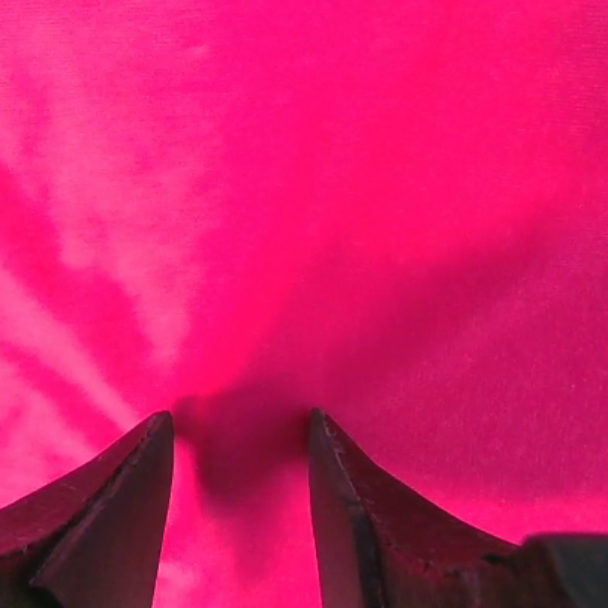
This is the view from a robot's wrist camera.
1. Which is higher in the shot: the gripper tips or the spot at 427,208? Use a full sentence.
The spot at 427,208 is higher in the shot.
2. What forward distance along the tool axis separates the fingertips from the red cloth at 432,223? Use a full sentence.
Along the gripper's pointing direction, the red cloth at 432,223 lies ahead of the fingertips by 1.7 cm.
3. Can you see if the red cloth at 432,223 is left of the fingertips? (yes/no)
No.
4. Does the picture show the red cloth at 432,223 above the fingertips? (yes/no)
Yes.
